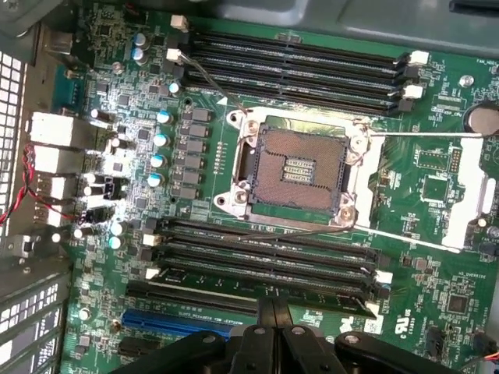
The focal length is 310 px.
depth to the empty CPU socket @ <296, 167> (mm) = 205
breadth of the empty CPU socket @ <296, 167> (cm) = 5.6
